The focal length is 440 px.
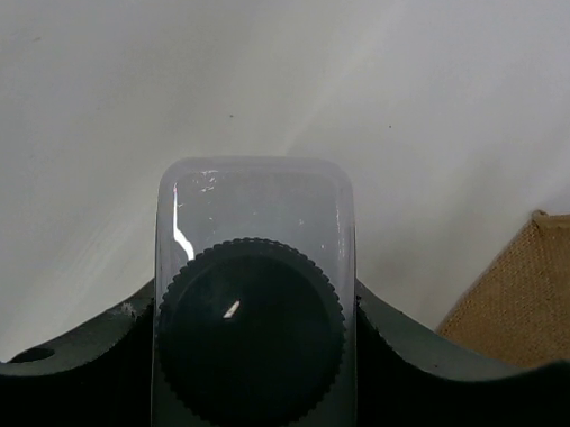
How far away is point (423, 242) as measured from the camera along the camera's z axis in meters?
0.263

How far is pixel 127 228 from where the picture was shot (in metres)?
0.261

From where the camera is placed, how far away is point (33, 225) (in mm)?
261

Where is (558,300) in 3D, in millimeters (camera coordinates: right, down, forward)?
(129, 41, 211)

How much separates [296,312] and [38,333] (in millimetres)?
239

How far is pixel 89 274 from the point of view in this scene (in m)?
0.259

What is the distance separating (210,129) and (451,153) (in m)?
0.145

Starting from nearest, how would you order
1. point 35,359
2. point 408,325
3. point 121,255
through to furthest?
1. point 35,359
2. point 408,325
3. point 121,255

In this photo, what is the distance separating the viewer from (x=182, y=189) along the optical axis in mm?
96

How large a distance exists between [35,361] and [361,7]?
0.269 m

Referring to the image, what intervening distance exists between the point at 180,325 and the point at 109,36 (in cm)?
24.8

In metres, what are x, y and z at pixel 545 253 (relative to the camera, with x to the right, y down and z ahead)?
(0.138, 0.021, 0.238)

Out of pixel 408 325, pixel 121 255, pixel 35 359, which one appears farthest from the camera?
pixel 121 255

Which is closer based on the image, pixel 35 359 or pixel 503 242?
pixel 35 359

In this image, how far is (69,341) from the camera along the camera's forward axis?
82 mm

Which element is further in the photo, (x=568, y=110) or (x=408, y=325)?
(x=568, y=110)

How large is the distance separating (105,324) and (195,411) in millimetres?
27

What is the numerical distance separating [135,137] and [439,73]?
0.189 metres

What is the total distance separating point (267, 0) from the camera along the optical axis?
0.273 metres

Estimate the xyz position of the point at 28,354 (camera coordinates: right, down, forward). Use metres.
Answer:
(-0.045, 0.025, 0.075)

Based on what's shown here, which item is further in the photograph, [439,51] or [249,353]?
[439,51]

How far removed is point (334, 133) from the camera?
0.875ft

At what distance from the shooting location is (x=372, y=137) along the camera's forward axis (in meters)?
0.267
